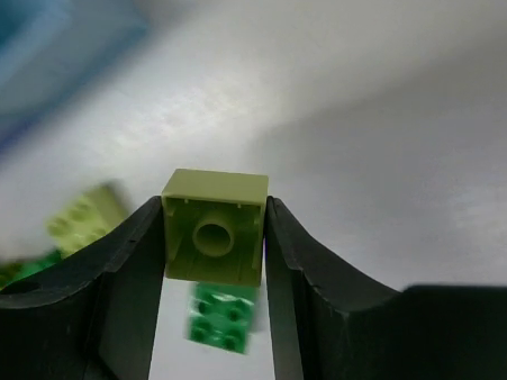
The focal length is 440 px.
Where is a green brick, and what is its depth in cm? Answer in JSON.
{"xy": [223, 315], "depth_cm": 21.4}
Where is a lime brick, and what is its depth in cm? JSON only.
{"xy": [214, 241], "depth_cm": 14.2}
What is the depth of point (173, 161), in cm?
22.3
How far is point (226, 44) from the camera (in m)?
0.206
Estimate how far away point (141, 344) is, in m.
0.106
